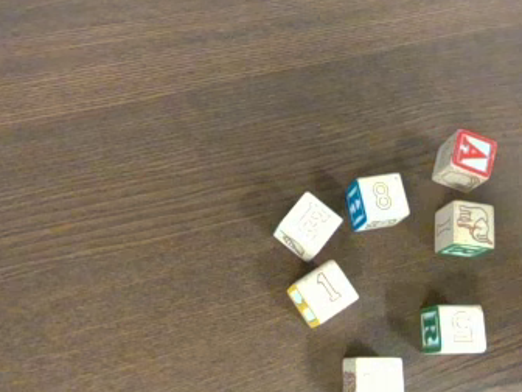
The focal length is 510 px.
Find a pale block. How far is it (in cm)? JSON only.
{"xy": [372, 372], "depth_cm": 30.8}
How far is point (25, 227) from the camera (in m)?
0.329
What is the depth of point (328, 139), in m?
0.376
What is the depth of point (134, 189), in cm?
34.6
